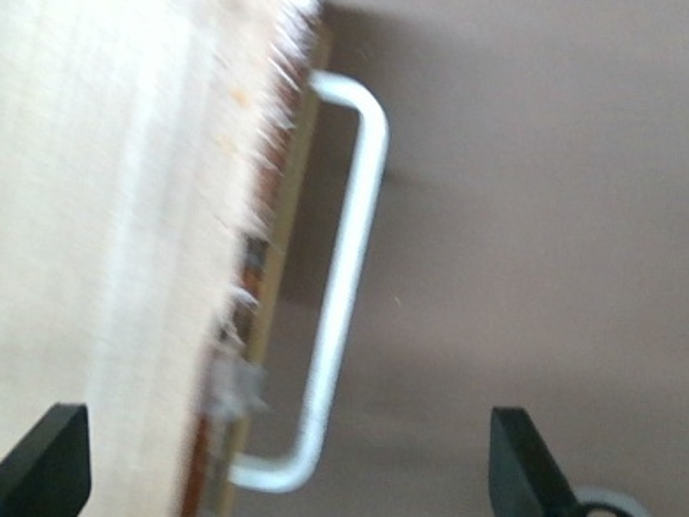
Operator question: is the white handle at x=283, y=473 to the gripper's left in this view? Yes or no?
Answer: yes
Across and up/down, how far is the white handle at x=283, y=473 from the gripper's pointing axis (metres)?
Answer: Move the gripper 0.011 m to the left and 0.077 m down.
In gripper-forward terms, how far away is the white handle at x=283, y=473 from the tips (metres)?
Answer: 0.117 m ahead.
